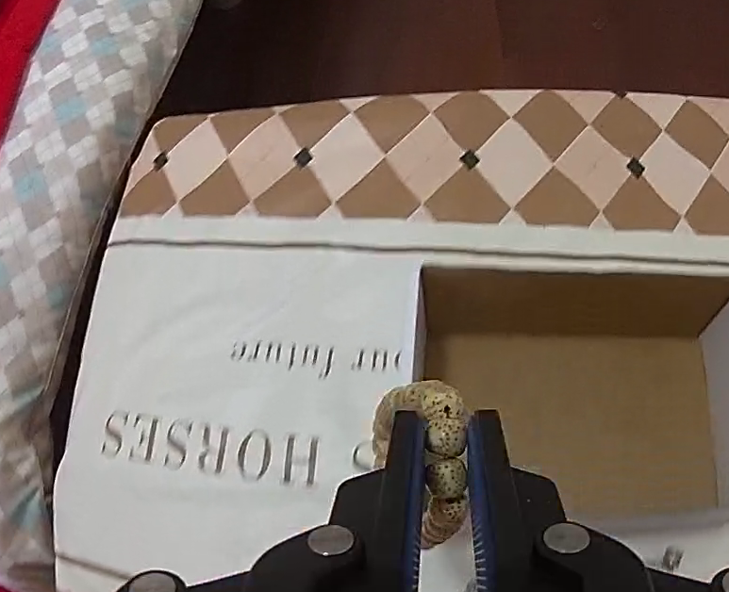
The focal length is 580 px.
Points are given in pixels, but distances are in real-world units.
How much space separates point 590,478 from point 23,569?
414mm

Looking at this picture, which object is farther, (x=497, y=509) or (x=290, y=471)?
(x=290, y=471)

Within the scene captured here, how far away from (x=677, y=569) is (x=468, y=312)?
0.186 m

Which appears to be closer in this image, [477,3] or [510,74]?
[510,74]

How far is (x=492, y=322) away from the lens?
318mm

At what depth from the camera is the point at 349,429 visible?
0.318 metres

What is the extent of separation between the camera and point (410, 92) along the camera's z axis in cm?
104.0

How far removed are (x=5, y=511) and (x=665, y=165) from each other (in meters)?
0.542

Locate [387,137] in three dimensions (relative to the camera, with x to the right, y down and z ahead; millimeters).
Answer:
(15, -115, 409)

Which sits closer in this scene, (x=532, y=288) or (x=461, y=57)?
(x=532, y=288)

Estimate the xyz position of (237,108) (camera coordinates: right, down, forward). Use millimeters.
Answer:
(-257, -363, 1081)

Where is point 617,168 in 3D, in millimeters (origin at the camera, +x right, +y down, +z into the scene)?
(176, -90, 372)

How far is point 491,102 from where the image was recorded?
41.3cm

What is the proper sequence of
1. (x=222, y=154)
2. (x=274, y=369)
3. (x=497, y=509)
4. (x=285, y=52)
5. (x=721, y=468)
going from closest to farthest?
(x=497, y=509) < (x=721, y=468) < (x=274, y=369) < (x=222, y=154) < (x=285, y=52)

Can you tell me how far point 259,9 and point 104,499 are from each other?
1.219m

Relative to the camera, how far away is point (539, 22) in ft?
3.616

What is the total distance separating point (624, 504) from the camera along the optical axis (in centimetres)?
27.4

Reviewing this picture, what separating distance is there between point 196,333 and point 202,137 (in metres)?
0.169

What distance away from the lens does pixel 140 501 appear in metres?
0.312

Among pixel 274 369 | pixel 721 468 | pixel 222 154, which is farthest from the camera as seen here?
pixel 222 154

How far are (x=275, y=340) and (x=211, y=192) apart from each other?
132 millimetres

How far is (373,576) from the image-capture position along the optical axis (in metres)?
0.073

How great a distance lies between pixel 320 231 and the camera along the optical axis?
38.0 centimetres
